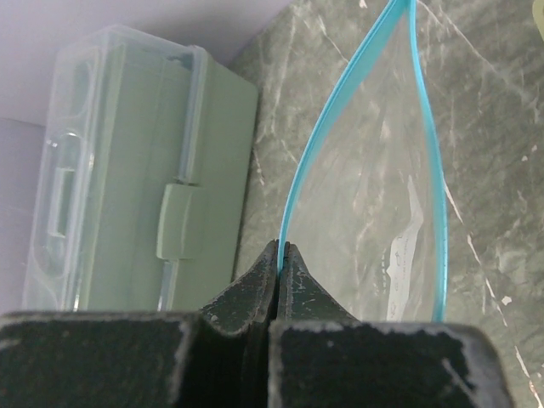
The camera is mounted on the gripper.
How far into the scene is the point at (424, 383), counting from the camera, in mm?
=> Roughly 30mm from the viewpoint.
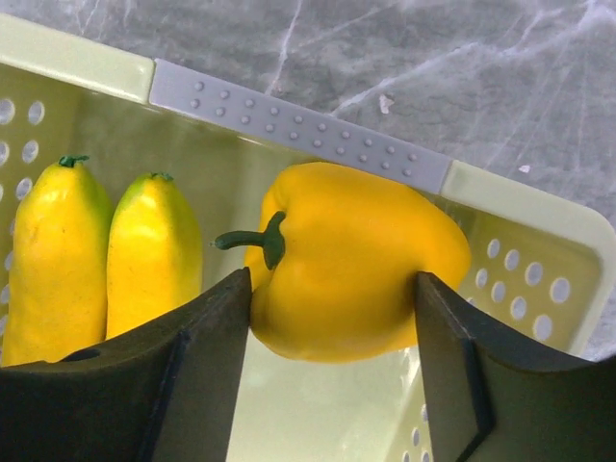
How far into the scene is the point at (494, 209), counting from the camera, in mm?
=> Roughly 117mm from the viewpoint.
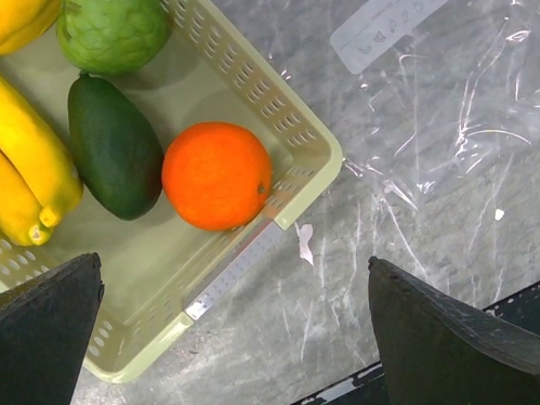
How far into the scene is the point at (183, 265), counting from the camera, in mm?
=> Roughly 363mm from the viewpoint.
